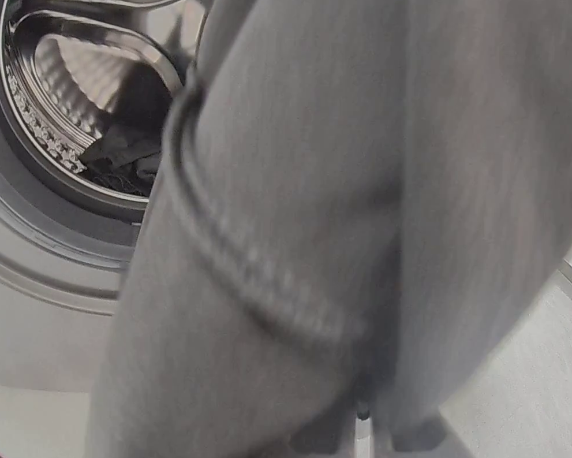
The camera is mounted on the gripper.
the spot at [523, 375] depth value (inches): 28.7
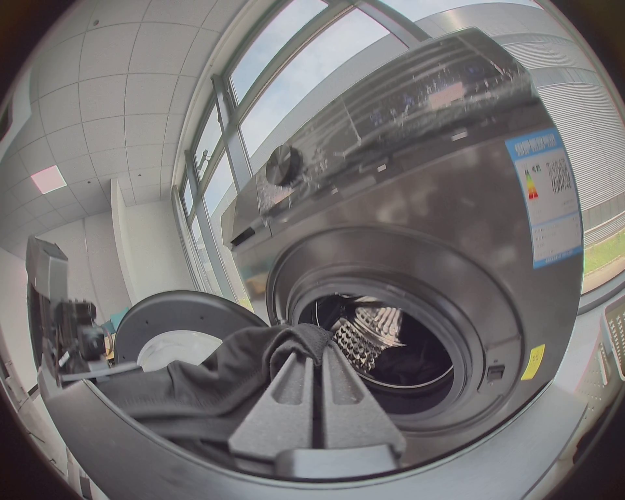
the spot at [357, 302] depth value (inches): 22.9
